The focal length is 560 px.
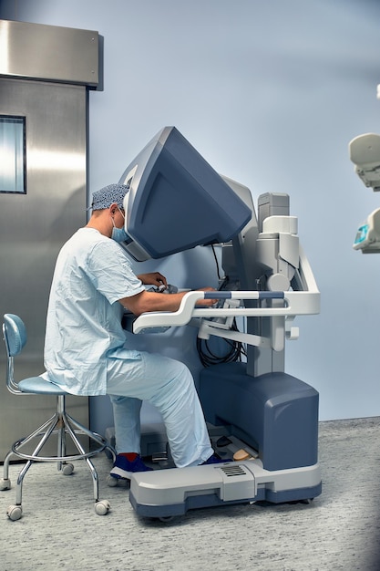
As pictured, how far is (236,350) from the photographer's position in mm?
3291

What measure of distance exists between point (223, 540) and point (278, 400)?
0.60 metres

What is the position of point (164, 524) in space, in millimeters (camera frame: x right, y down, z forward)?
(-103, 964, 2271)

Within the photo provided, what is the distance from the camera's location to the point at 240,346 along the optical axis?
327cm

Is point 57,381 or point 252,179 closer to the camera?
point 57,381

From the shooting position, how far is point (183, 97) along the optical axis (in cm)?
323

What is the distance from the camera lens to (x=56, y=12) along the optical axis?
3.01 meters

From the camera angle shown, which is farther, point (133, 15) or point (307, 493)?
point (133, 15)

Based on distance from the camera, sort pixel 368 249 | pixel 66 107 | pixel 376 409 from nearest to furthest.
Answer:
pixel 368 249, pixel 66 107, pixel 376 409

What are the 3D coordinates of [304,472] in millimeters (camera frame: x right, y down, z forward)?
(492, 798, 2404)

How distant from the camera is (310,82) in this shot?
347 centimetres

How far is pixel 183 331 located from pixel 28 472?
1.12m

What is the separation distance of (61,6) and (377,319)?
2650mm

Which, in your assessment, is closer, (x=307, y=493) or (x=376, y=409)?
(x=307, y=493)

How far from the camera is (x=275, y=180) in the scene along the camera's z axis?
11.2ft

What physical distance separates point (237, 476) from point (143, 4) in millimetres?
2538

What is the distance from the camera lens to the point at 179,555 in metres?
2.03

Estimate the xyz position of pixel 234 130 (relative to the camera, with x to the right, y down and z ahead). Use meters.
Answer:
(0.26, -0.92, 3.33)

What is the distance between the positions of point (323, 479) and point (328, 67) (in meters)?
2.44

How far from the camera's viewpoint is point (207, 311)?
229 centimetres

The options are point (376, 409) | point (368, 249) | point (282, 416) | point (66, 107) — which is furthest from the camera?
point (376, 409)

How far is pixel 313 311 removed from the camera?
242cm

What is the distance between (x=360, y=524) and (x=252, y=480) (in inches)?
18.3
